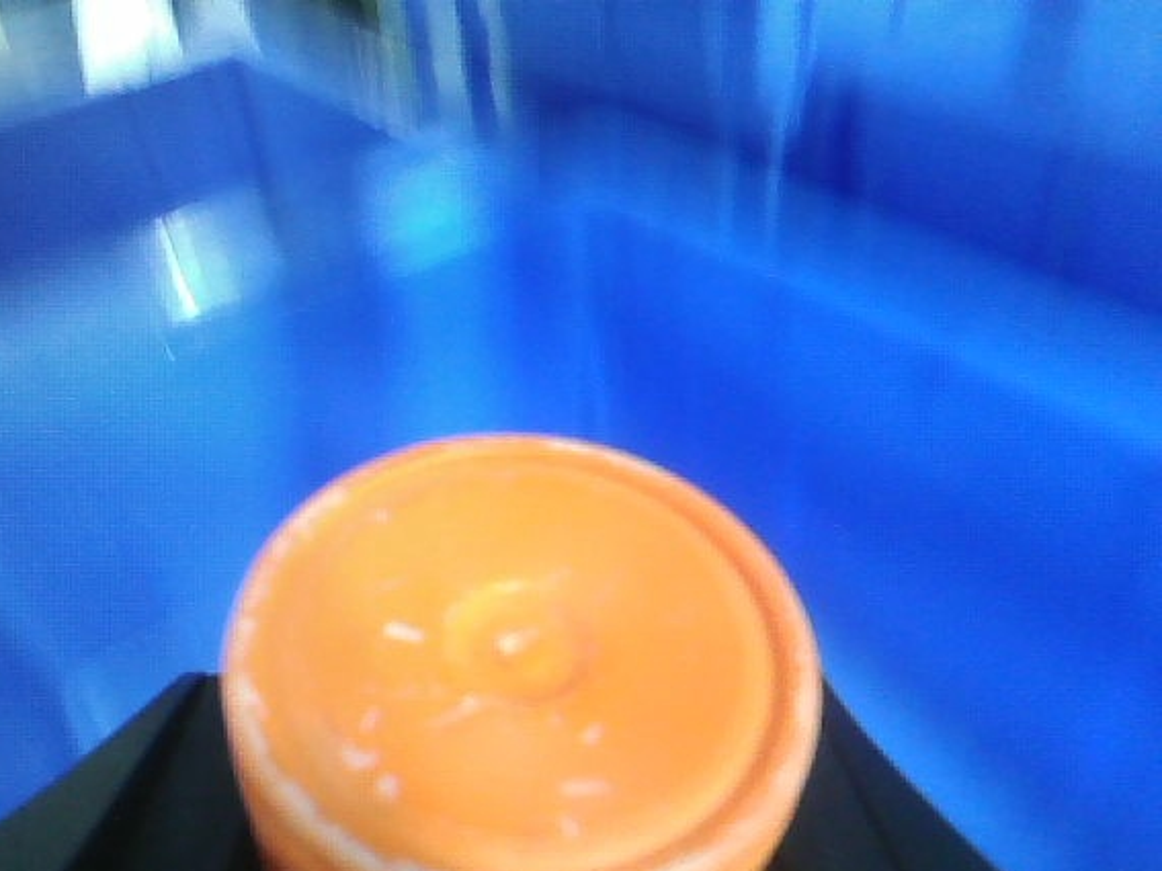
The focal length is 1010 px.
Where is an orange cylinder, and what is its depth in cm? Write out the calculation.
Location: (521, 675)
Edge pixels: (226, 710), (818, 710)
Span in pixels = 818 − 226 = 592 px
Real span ≈ 4.8 cm
Distance = focal length × real span ÷ span in pixels = 1010 × 4.8 ÷ 592 = 8.2 cm
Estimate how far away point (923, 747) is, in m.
0.354
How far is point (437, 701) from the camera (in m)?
0.083
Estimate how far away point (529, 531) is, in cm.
9.5
